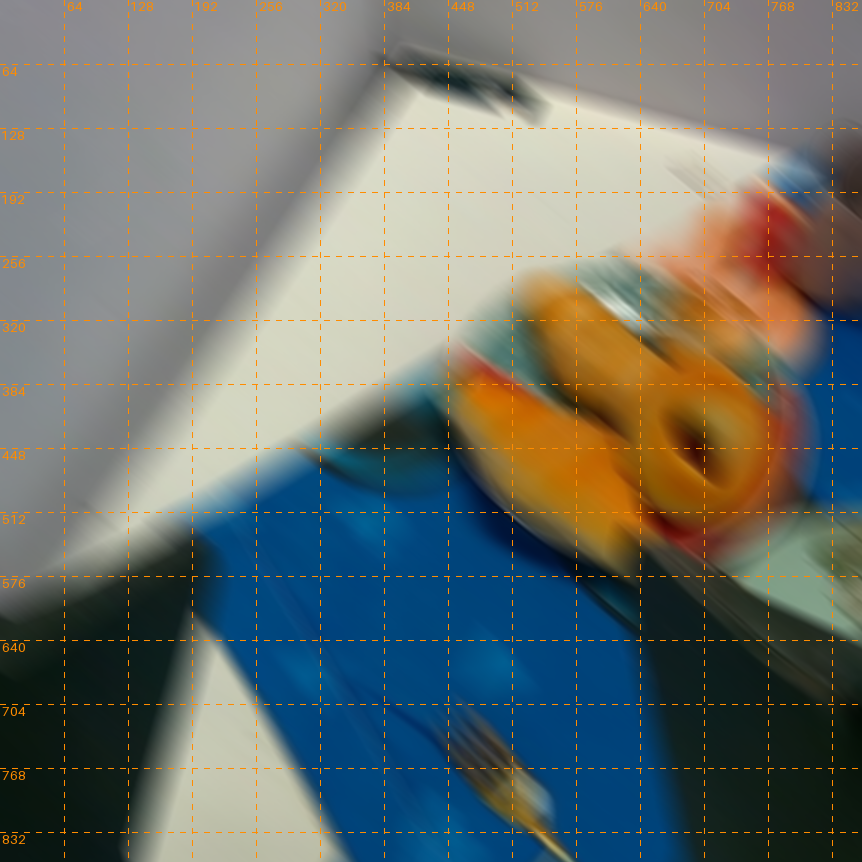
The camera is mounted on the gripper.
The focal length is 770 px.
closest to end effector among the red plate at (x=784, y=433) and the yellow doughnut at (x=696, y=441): yellow doughnut
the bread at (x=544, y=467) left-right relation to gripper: right
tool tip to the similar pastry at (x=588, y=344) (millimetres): 349
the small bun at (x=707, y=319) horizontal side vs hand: right
